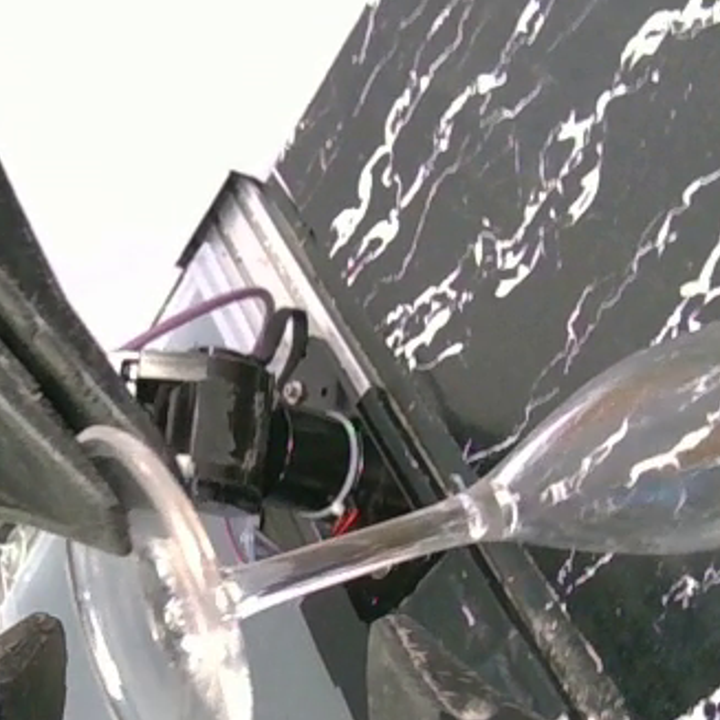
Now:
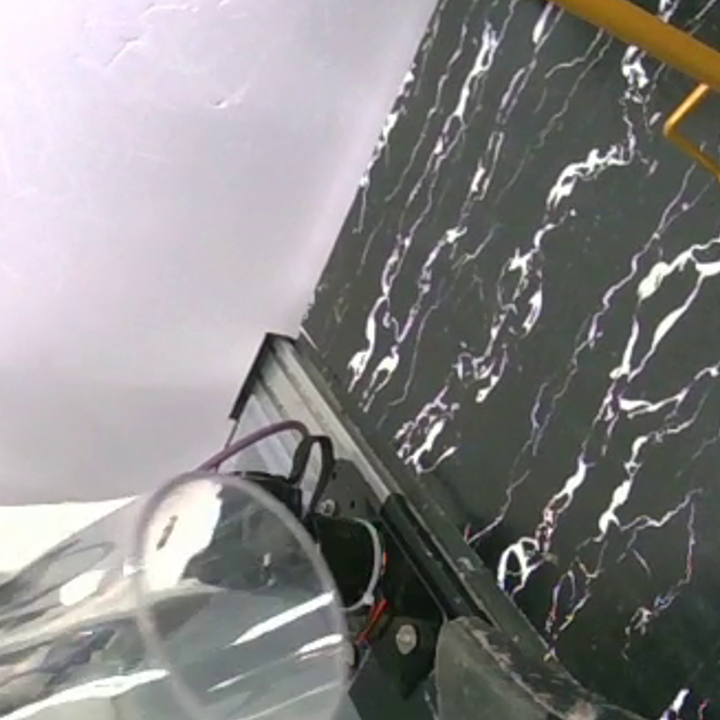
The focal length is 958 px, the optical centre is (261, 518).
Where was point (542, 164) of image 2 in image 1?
[621, 7]
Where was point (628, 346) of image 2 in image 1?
[710, 259]
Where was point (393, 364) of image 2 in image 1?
[390, 232]
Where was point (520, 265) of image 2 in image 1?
[574, 135]
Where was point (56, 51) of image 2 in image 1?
out of view
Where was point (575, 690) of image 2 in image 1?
on the gripper
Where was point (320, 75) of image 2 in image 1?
out of view
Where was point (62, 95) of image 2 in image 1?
out of view
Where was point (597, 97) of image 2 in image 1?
out of view
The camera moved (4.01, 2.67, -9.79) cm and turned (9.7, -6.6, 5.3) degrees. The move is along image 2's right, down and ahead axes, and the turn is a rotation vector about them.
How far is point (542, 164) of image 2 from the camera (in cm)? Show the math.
Same point in image 1: (621, 7)
Lens distortion: small
With the camera's turn undone = (621, 7) rotated by (-9.7, 6.6, -5.3) degrees = (679, 147)
Disparity in x = 679 - 542 = 137 px
Pixels from centre = 679 - 261 = 418 px
Depth = (focal length × move right - pixels from centre × move ahead) / disparity = (958 × 4.01 - 418 × (-9.79)) / 137 = (3841.58 - (-4092.22)) / 137 = 7933.8 / 137 = 57.9 cm
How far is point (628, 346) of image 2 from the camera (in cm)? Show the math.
Same point in image 1: (710, 259)
Lens distortion: small
With the camera's turn undone = (710, 259) rotated by (-9.7, 6.6, -5.3) degrees = (814, 370)
Disparity in x = 814 - 628 = 186 px
Pixels from centre = 814 - 261 = 553 px
Depth = (focal length × move right - pixels from centre × move ahead) / disparity = (958 × 4.01 - 553 × (-9.79)) / 186 = (3841.58 - (-5413.87)) / 186 = 9255.45 / 186 = 49.8 cm
